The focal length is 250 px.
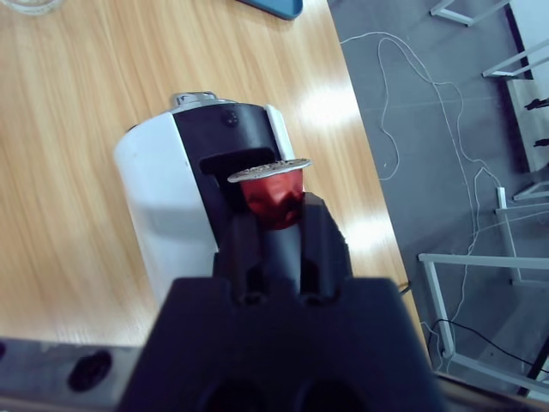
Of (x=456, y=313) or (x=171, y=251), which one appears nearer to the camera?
(x=171, y=251)

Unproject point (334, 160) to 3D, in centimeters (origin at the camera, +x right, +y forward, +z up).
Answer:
(9.4, 45.5, 10.2)

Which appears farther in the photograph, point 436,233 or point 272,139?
point 436,233

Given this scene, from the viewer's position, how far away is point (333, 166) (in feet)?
1.485

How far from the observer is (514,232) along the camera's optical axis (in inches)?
94.89

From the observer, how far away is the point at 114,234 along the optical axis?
0.920 feet

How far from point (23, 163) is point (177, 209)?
252 mm

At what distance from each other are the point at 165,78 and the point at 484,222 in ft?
8.855

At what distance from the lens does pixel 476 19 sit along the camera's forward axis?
7.771ft

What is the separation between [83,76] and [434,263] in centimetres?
209.2

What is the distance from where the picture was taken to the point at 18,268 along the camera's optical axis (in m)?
0.238

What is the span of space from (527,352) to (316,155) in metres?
3.475

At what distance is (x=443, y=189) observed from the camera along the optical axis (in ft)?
6.370

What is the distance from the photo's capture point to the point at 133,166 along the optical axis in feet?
0.396

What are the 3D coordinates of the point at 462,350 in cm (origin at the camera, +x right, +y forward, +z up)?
(136.5, 189.3, -100.1)

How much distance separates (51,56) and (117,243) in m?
0.216

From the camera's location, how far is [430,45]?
6.730ft

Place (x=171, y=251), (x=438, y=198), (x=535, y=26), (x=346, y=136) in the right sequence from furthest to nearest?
(x=535, y=26) > (x=438, y=198) > (x=346, y=136) > (x=171, y=251)

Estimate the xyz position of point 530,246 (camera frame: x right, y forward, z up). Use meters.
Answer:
(2.484, 2.483, -0.289)

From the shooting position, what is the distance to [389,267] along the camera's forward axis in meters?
0.494

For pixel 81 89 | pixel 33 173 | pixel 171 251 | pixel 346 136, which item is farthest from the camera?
pixel 346 136

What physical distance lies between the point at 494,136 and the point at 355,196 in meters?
2.915

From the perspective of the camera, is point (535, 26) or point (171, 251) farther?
point (535, 26)
